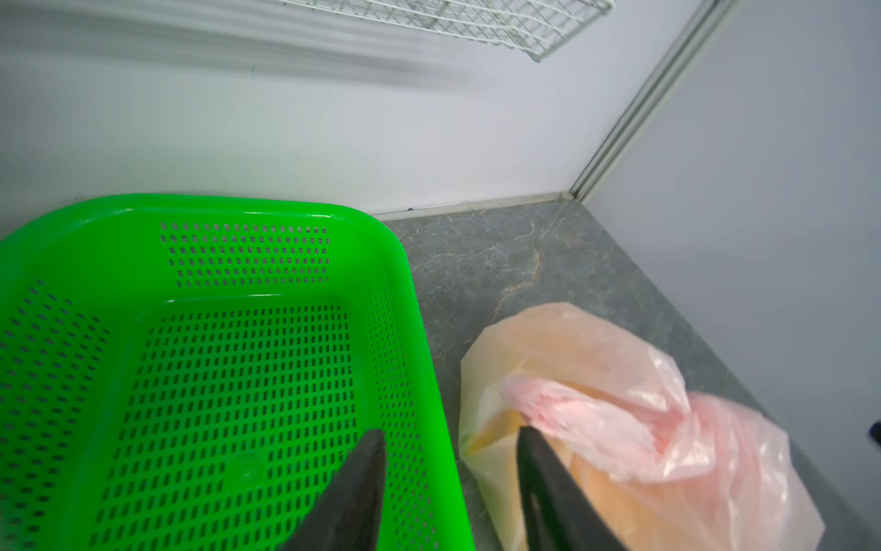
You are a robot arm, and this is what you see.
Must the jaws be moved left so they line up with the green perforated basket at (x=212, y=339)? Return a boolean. true
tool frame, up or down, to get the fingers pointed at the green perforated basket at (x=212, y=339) down
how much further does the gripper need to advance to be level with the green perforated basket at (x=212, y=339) 6.7 inches
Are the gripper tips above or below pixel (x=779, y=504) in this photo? above
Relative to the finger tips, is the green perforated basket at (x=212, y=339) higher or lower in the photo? higher
